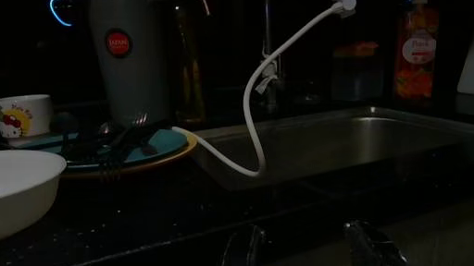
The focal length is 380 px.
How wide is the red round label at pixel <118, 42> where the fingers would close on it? 4.0 cm
